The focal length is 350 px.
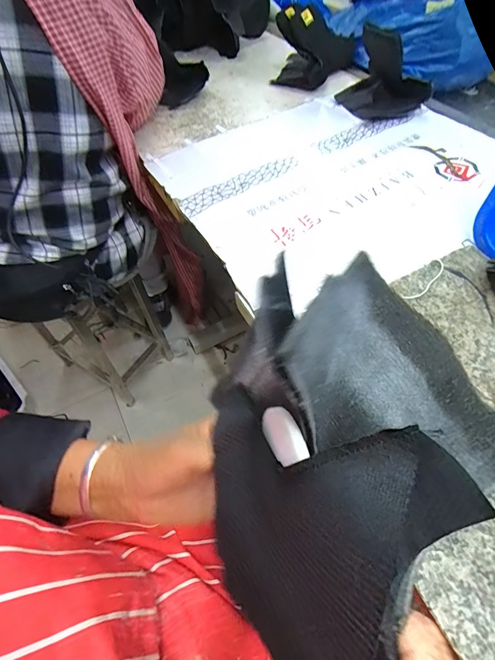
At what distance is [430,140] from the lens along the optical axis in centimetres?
61.4

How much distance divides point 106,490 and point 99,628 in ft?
0.255

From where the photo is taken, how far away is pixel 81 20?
47.1cm

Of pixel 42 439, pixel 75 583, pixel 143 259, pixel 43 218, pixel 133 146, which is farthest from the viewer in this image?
pixel 143 259

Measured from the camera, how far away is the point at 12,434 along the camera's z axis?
10.65 inches

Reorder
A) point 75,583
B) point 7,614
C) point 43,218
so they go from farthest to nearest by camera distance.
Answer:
point 43,218 > point 75,583 > point 7,614

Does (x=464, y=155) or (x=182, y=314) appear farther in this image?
(x=182, y=314)

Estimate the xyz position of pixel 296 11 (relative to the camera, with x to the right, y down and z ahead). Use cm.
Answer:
(10.2, -66.4, 74.2)

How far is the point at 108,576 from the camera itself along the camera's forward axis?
0.750 feet

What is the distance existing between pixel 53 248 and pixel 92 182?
135 mm

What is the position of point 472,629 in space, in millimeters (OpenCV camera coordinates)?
(165, 220, 261)

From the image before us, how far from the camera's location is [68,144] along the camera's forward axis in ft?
1.688

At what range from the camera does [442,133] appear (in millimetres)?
614

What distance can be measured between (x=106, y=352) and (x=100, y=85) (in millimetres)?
889

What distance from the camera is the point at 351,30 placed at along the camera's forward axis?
0.800 meters

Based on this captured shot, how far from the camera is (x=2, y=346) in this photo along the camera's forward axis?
1.314 metres

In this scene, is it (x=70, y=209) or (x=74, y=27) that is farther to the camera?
(x=70, y=209)

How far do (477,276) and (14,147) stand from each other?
0.635m

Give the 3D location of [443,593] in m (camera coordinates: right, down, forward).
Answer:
(0.152, 0.203, 0.274)

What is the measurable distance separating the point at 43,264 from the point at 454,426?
0.636m

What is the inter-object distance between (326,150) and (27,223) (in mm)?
516

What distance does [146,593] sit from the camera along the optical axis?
9.79 inches

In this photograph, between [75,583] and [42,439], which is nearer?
[75,583]
